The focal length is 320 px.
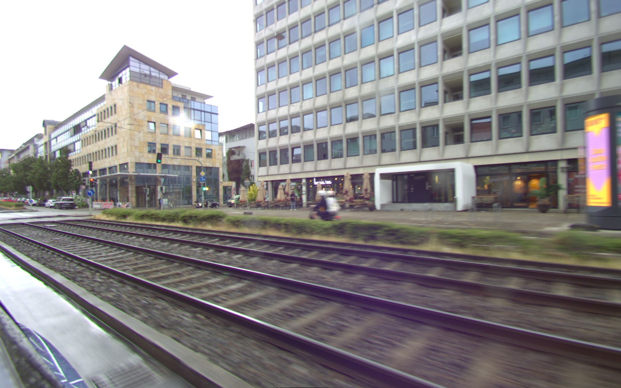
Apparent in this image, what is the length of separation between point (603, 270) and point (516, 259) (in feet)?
4.48

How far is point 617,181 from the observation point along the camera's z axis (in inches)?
444

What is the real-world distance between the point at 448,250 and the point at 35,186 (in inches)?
3889

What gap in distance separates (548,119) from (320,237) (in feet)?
176

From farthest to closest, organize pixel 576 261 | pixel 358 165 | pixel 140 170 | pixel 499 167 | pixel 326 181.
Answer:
pixel 140 170 → pixel 326 181 → pixel 358 165 → pixel 499 167 → pixel 576 261

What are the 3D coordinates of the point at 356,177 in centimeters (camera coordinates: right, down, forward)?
(501, -146, 3151)

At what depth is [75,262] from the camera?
7943mm

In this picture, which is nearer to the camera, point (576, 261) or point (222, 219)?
point (576, 261)

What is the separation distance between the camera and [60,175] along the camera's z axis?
59.7m

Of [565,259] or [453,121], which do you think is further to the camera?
[453,121]

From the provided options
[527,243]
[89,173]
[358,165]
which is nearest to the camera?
[527,243]

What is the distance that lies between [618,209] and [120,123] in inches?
2314

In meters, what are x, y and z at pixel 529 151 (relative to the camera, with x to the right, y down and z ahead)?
(15.21, -2.72, 21.93)

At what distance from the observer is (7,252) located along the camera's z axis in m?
9.12

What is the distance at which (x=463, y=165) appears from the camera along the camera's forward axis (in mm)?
22203

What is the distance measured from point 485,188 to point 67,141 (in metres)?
84.3

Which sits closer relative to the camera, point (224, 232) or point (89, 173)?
point (224, 232)

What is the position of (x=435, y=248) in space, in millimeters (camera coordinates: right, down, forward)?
(3130, 1310, 7768)

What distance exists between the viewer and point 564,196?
20978 mm

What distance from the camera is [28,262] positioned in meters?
7.26

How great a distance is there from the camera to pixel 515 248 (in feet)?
23.5

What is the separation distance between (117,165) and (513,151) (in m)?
54.2

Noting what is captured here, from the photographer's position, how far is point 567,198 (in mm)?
18209
